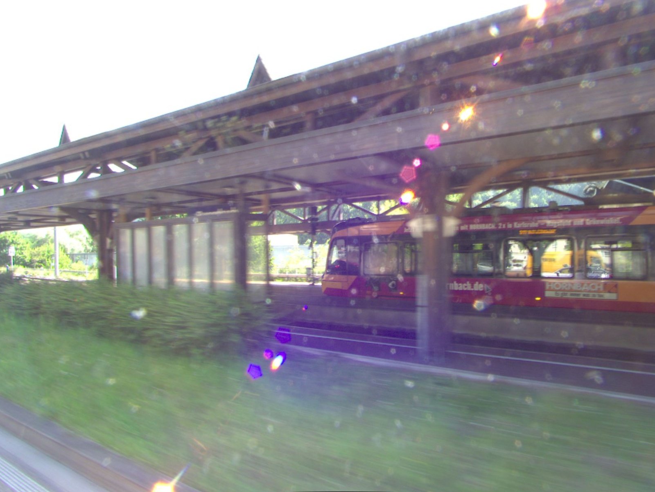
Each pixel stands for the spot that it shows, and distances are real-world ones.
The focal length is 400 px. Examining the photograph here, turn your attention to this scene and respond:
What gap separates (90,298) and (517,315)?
10195 millimetres

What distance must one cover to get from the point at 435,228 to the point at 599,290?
8.28 meters

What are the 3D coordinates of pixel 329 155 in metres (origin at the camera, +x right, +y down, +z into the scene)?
(0.03, -1.18, 5.49)

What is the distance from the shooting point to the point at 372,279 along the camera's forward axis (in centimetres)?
1580

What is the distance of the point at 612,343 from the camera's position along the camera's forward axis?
9319 millimetres

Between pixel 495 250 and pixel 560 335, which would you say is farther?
pixel 495 250

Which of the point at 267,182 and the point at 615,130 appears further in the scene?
the point at 267,182

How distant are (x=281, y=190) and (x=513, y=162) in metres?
4.73

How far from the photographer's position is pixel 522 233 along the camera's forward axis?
42.1 ft

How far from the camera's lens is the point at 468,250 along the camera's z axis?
16.1 m

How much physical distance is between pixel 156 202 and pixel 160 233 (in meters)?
2.51

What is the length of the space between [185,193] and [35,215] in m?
8.45

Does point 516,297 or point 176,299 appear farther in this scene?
point 516,297

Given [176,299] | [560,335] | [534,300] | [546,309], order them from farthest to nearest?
[534,300]
[546,309]
[560,335]
[176,299]

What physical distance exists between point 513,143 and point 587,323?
7015mm

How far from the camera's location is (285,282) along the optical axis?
78.0 ft

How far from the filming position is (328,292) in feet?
56.9

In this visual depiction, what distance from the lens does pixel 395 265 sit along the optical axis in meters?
15.4

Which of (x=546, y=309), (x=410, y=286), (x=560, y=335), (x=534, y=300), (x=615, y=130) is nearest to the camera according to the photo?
(x=615, y=130)

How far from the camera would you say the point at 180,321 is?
578 centimetres

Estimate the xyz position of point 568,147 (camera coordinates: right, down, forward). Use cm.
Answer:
(316, -124, 518)

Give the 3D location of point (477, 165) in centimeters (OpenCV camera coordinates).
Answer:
(246, -127, 652)

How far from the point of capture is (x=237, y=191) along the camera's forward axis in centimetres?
876
